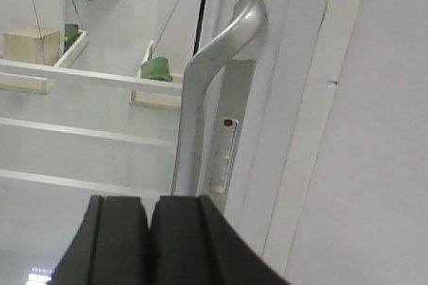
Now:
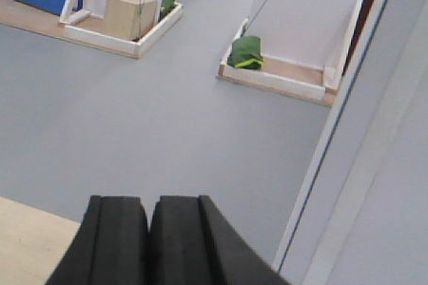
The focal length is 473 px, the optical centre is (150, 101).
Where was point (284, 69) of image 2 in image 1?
hidden
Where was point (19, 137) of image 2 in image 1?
out of view
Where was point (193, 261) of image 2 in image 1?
on the gripper
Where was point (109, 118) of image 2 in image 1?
[21, 164]
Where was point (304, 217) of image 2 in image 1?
hidden
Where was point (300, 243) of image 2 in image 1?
out of view
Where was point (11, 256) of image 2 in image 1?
out of view
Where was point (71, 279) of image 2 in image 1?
on the gripper
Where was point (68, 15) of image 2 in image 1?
out of view
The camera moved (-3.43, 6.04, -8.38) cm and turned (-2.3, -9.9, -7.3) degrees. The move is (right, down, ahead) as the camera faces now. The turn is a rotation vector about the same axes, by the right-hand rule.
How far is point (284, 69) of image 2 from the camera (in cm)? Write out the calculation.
Same point in image 1: hidden, so can't triangulate
Depth ≈ 306.0 cm
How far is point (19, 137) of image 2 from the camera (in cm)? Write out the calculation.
Same point in image 1: out of view, so can't triangulate
Depth ≈ 200.1 cm
